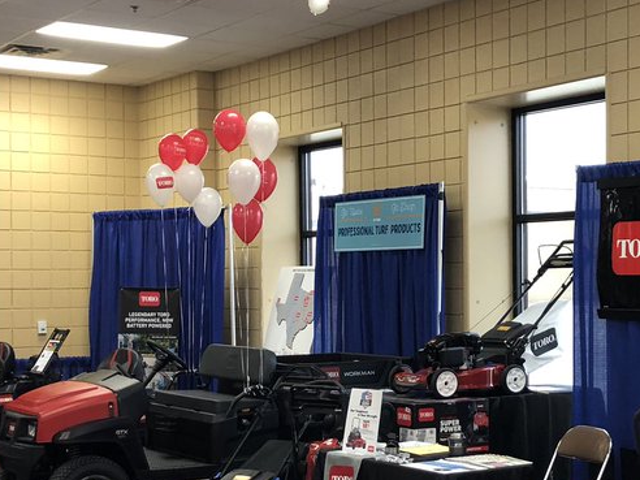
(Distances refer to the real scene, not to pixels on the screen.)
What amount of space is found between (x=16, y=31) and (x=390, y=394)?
565 cm

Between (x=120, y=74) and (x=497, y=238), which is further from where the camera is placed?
(x=120, y=74)

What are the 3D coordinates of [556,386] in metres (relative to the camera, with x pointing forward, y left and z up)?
(7.78, -1.56, -0.97)

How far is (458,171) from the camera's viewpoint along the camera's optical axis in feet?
29.0

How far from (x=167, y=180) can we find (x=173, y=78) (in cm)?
179

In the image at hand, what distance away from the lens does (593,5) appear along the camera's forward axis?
770 cm

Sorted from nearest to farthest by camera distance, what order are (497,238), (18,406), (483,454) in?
1. (483,454)
2. (18,406)
3. (497,238)

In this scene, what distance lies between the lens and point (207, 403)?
7808 millimetres

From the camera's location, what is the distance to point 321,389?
720 centimetres

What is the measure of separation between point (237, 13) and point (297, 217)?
8.90 feet

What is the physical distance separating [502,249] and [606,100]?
168 cm

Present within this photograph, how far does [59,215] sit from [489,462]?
8106 mm

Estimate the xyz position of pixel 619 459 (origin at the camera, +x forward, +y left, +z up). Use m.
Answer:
(6.80, -1.75, -1.29)

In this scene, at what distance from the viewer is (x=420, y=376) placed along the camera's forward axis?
23.5 feet

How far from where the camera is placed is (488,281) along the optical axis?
879 centimetres

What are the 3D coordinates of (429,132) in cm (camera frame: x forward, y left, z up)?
(920, -85, 83)

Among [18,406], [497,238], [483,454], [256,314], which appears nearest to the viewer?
[483,454]

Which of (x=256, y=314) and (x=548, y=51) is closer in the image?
(x=548, y=51)

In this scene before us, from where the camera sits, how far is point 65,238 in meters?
12.8

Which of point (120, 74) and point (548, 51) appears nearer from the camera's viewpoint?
point (548, 51)

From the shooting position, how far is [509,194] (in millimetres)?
8934

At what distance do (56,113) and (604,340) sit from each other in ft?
24.2

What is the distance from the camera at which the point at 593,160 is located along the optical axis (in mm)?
8223
